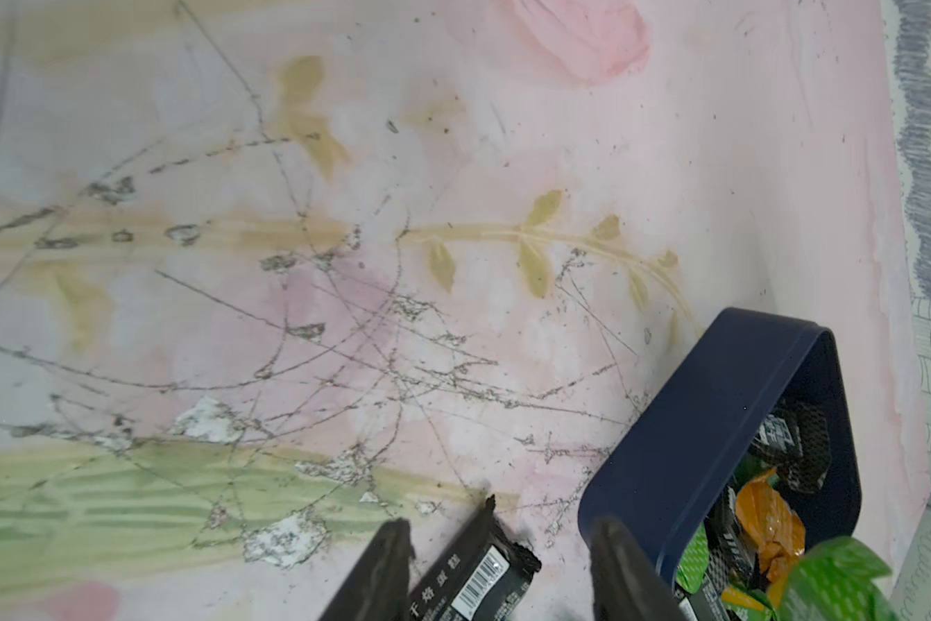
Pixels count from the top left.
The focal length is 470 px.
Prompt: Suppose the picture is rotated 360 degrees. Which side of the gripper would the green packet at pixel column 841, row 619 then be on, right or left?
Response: right

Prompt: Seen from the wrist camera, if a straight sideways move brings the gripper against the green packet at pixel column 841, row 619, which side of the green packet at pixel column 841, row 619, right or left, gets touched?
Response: left

